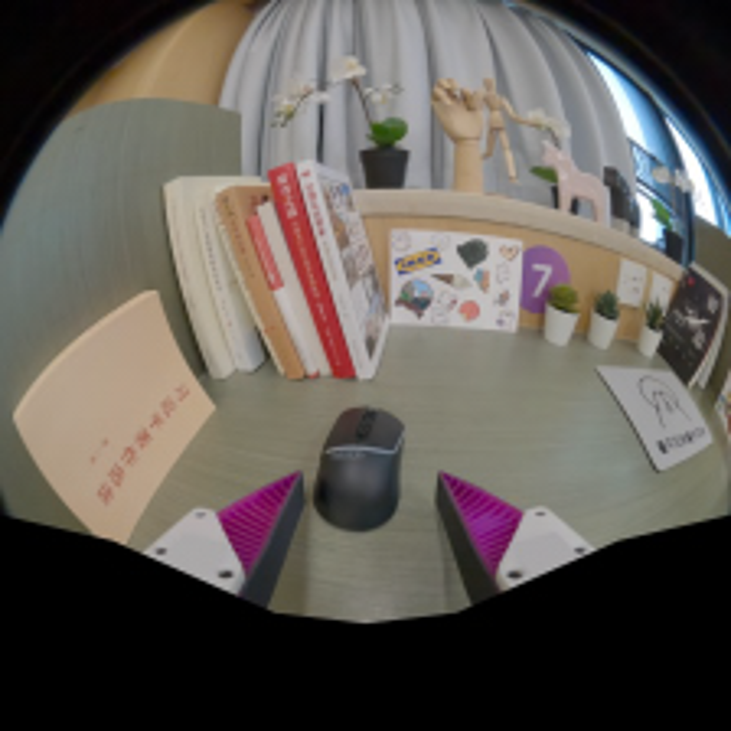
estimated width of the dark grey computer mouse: 6.0 cm.
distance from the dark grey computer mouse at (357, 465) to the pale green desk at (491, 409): 16.1 cm.
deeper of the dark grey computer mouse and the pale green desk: The pale green desk.
